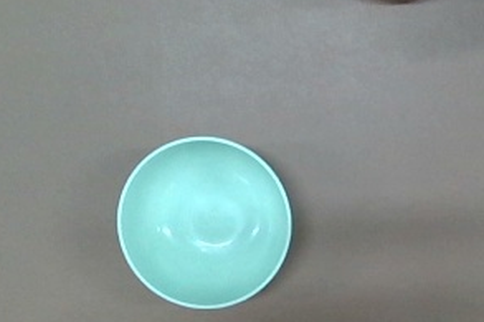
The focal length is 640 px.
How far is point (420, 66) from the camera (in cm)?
52.5
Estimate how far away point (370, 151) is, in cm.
53.6
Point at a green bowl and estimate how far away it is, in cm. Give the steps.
Position in the image: (205, 213)
Edges: (118, 222), (291, 222)
Apparent size = 291 - 118 = 173 px
Actual size ~ 13.8 cm
Depth = focal length * actual size / apparent size = 640 * 13.8 / 173 = 51.1 cm
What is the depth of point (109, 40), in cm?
52.8
